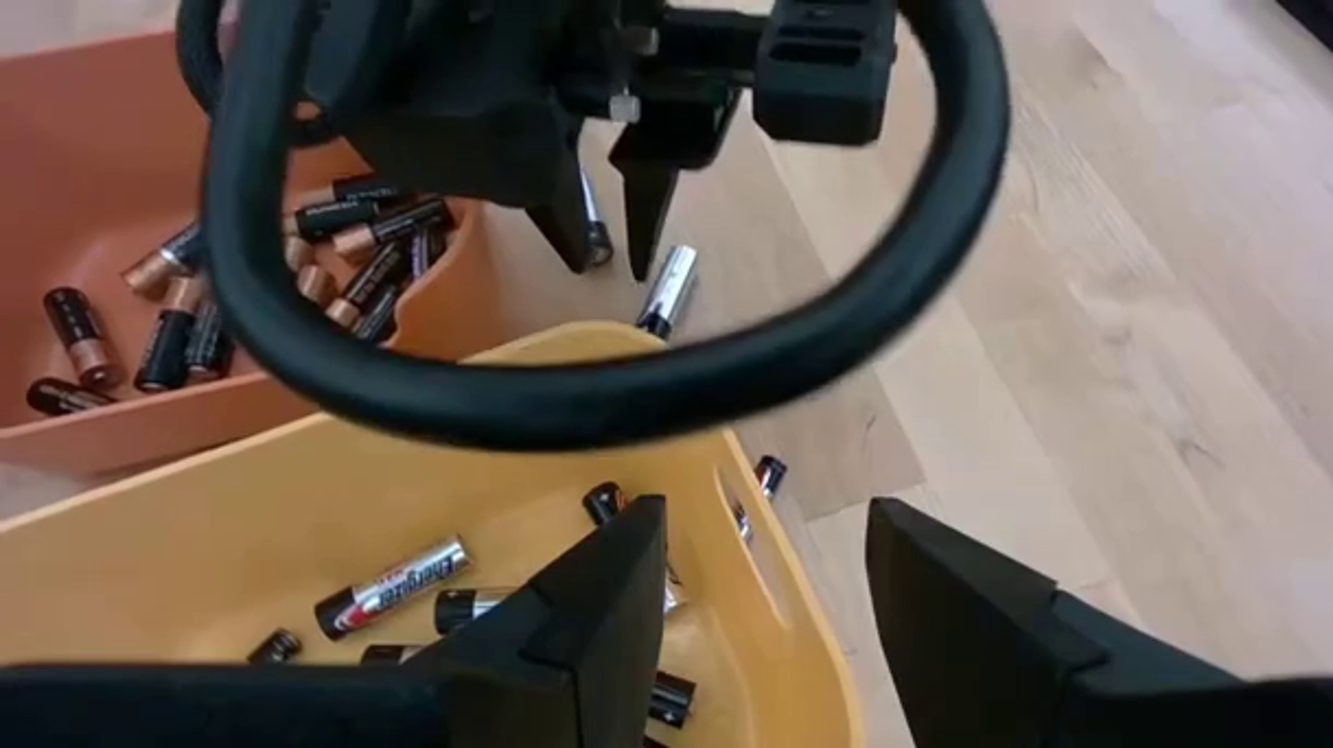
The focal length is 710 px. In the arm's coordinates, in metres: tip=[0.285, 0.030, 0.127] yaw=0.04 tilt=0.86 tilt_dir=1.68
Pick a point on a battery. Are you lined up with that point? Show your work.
Battery: at (346, 611)
Spot straight below the gripper: (773, 620)
Gap right in the image ≈ -0.136 m
Gap up in the image ≈ 0.010 m
Image right, in the arm's axes = (cos(yaw), sin(yaw)) = (cos(0.04), sin(0.04)) = (0.999, 0.040)
Image up, in the arm's axes = (-sin(yaw), cos(yaw)) = (-0.040, 0.999)
Move = gap right × image right + gap up × image up = -0.136 × (0.999, 0.040) + 0.010 × (-0.040, 0.999) = (-0.136, 0.005) m
Target = tip + move = (0.285, 0.030) + (-0.136, 0.005) = (0.149, 0.035) m
Distance to move = √((-0.136)² + 0.005²) = 0.136 m
Lined up (within 0.02 m)? 0.136 ≥ 0.02, so no
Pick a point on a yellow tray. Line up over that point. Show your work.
Yellow tray: at (187, 558)
Spot straight below the gripper: (773, 620)
Gap right in the image ≈ -0.167 m
Gap up in the image ≈ 0.019 m
Image right, in the arm's axes = (cos(yaw), sin(yaw)) = (cos(0.04), sin(0.04)) = (0.999, 0.040)
Image up, in the arm's axes = (-sin(yaw), cos(yaw)) = (-0.040, 0.999)
Move = gap right × image right + gap up × image up = -0.167 × (0.999, 0.040) + 0.019 × (-0.040, 0.999) = (-0.168, 0.012) m
Target = tip + move = (0.285, 0.030) + (-0.168, 0.012) = (0.117, 0.042) m
Distance to move = √((-0.168)² + 0.012²) = 0.168 m
Lined up before moving (within 0.02 m)? 0.168 ≥ 0.02, so no
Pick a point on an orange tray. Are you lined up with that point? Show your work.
Orange tray: at (103, 123)
Spot straight below the gripper: (773, 620)
Gap right in the image ≈ -0.255 m
Gap up in the image ≈ 0.188 m
Image right, in the arm's axes = (cos(yaw), sin(yaw)) = (cos(0.04), sin(0.04)) = (0.999, 0.040)
Image up, in the arm's axes = (-sin(yaw), cos(yaw)) = (-0.040, 0.999)
Move = gap right × image right + gap up × image up = -0.255 × (0.999, 0.040) + 0.188 × (-0.040, 0.999) = (-0.262, 0.178) m
Target = tip + move = (0.285, 0.030) + (-0.262, 0.178) = (0.023, 0.208) m
Distance to move = √((-0.262)² + 0.178²) = 0.317 m
Lined up (within 0.02 m)? 0.317 ≥ 0.02, so no
